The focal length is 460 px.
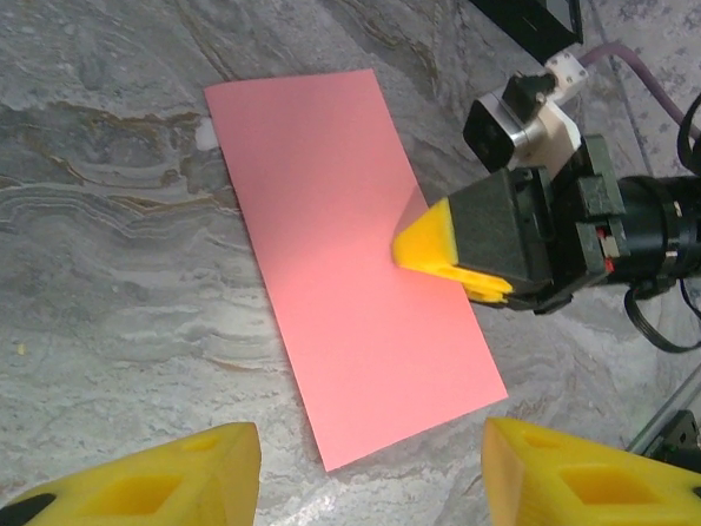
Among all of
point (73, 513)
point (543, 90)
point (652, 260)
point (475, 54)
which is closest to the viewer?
point (73, 513)

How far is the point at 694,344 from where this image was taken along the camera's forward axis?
53.5 cm

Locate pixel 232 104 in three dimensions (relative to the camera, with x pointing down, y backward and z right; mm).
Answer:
(-82, -242, -61)

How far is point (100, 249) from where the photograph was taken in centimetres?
18.9

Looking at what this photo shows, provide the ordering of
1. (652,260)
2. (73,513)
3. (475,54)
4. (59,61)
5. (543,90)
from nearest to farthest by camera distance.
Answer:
(73,513), (59,61), (652,260), (543,90), (475,54)

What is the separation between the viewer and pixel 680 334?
53.2cm

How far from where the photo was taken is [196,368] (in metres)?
0.200

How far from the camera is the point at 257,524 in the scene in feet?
0.650

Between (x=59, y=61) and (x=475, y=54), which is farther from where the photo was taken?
(x=475, y=54)

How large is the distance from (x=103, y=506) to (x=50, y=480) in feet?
0.414

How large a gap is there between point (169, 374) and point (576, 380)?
32.4 cm

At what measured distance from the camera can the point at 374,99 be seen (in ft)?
0.942

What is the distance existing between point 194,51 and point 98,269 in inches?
4.85

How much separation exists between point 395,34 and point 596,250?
22.8 cm

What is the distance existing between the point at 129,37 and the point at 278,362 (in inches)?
6.62

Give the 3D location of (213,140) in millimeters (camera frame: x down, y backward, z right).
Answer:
(-60, -231, -68)

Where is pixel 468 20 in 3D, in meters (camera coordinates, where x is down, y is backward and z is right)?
(-0.215, -0.408, 0.105)

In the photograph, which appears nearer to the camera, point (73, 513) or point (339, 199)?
point (73, 513)

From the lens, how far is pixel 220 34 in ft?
0.818

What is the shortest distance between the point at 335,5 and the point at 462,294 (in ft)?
0.683

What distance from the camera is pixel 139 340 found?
18.9 centimetres

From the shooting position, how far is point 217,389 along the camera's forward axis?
20.3 centimetres

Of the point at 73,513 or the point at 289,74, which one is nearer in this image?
the point at 73,513
